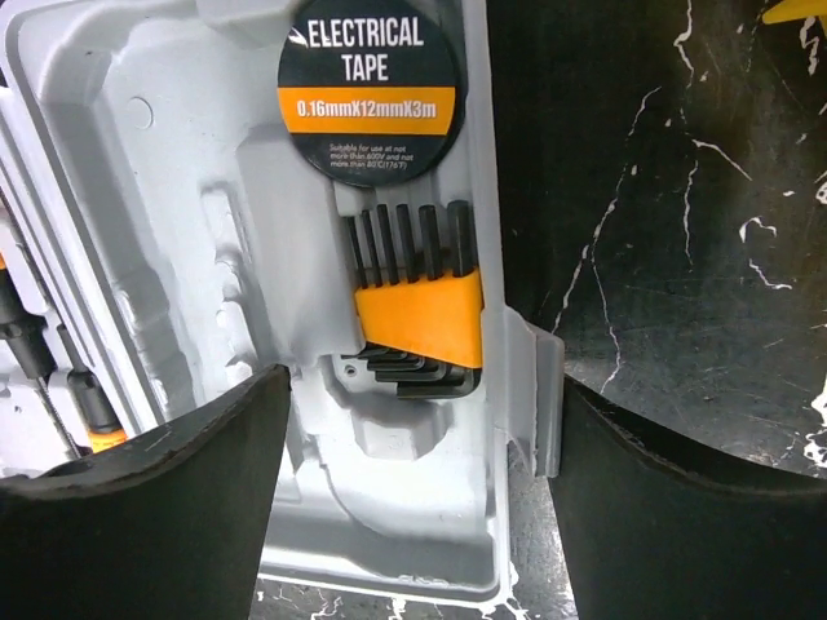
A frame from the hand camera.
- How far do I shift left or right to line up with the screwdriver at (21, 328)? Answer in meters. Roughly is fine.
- Just about 0.14 m to the left.
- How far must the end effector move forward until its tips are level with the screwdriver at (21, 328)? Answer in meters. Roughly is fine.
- Roughly 0.03 m.
